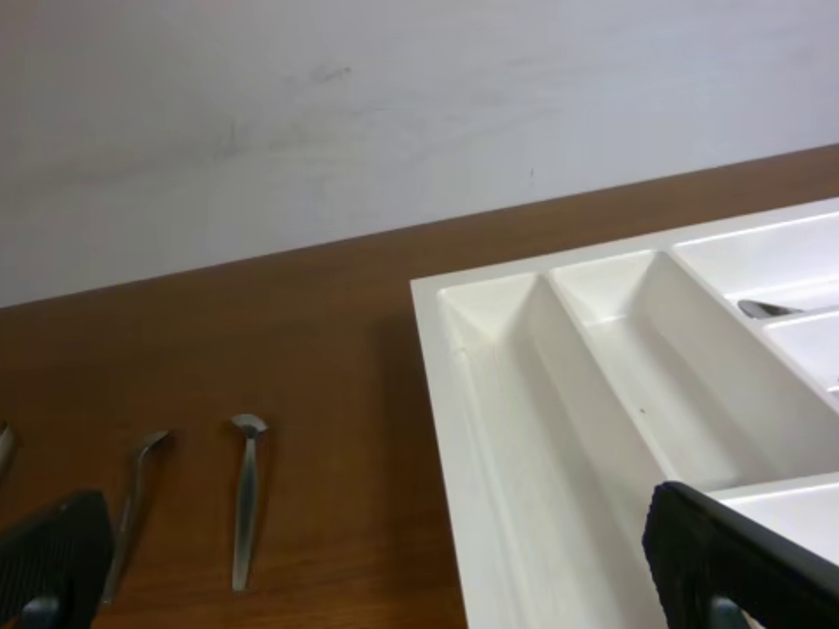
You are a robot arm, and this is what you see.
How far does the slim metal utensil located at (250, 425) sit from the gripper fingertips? 31.0 centimeters
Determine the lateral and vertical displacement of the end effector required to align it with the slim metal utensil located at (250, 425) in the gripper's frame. left: 9.1 centimeters; down: 16.7 centimeters
